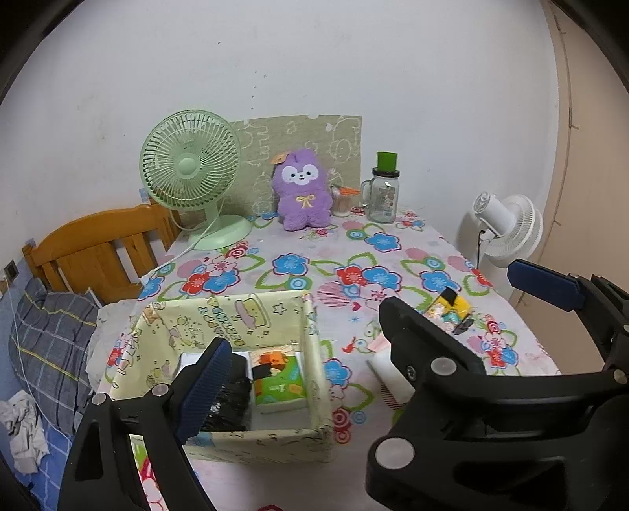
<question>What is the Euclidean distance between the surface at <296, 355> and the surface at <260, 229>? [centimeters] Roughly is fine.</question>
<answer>42 cm.</answer>
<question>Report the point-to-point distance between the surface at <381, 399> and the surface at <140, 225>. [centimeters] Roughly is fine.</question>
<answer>77 cm.</answer>
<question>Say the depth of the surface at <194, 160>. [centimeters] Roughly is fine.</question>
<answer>38 cm.</answer>
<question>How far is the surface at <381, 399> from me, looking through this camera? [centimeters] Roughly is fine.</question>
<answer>24 cm.</answer>
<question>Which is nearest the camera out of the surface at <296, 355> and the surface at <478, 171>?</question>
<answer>The surface at <296, 355>.</answer>
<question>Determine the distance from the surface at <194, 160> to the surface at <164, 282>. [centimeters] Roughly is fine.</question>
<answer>26 cm.</answer>
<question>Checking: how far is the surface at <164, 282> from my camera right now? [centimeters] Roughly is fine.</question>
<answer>44 cm.</answer>
